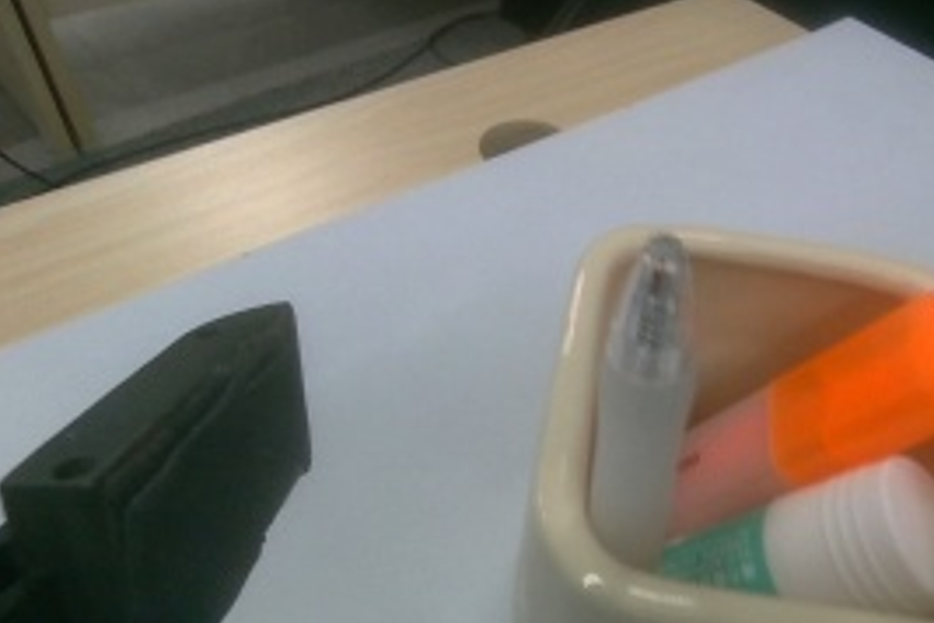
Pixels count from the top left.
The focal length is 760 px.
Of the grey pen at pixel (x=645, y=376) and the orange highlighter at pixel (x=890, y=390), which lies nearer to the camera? Closer: the grey pen
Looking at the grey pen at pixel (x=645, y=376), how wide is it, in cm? That'd be about 1.0 cm.
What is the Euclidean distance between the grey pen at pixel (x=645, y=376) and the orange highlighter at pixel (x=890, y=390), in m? It's about 0.071 m.
